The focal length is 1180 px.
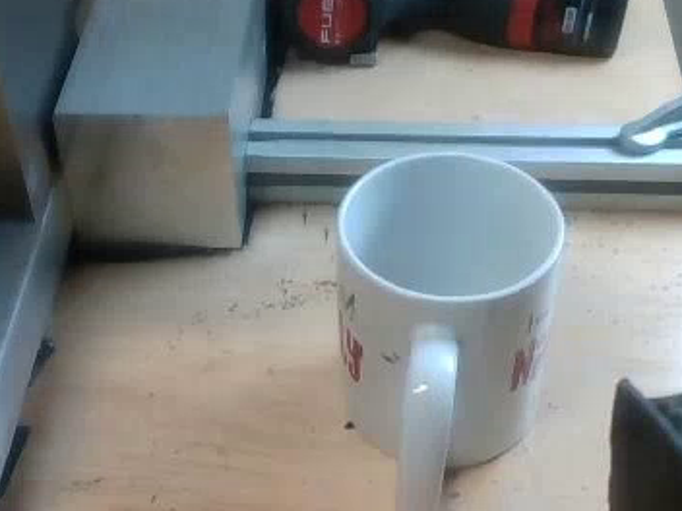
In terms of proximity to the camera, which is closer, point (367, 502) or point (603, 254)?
point (367, 502)

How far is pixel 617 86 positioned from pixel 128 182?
0.277 metres

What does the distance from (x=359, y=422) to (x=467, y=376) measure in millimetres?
66

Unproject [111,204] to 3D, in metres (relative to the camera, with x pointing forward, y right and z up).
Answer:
(0.538, -0.105, 0.024)

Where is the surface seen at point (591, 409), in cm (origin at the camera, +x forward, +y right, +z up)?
(48.2, 10.1, -6.2)

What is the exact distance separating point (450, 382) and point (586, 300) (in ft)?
0.505

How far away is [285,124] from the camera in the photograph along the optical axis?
57.8cm

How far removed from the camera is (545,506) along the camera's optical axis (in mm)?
448

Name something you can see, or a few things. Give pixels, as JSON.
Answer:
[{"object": "mug", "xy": [448, 291]}]

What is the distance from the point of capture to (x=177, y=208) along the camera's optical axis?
0.538 meters

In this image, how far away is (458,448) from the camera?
451mm

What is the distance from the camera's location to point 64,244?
524 millimetres

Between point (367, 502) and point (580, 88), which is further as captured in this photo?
point (580, 88)

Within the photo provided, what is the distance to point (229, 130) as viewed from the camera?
0.509m

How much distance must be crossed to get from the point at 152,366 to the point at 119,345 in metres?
0.020

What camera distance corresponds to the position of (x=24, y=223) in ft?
1.613

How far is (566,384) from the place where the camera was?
0.492m

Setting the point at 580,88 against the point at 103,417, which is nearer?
the point at 103,417
